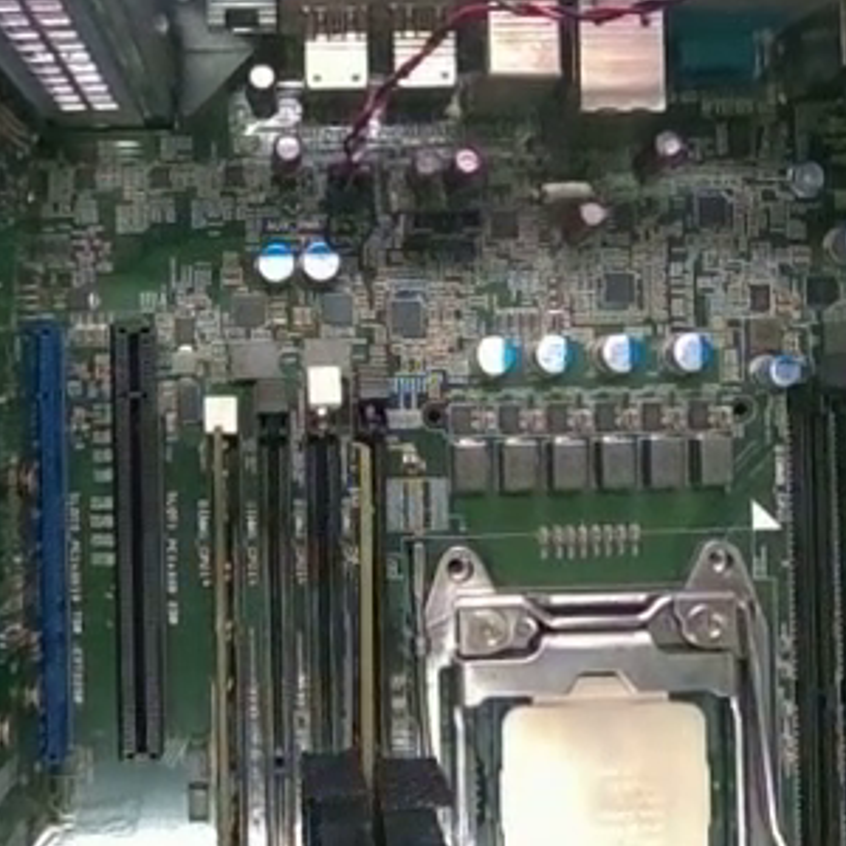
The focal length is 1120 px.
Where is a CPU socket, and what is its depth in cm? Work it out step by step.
Location: (599, 743)
Endpoints: (434, 732), (778, 728)
Span in pixels = sqrt((778 - 434)**2 + (732 - 728)**2) = 344 px
Actual span ~ 7.4 cm
Depth = focal length * actual span / span in pixels = 1120 * 7.4 / 344 = 24.1 cm
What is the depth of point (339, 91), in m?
0.228
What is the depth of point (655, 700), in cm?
23.2
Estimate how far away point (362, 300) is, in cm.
24.0
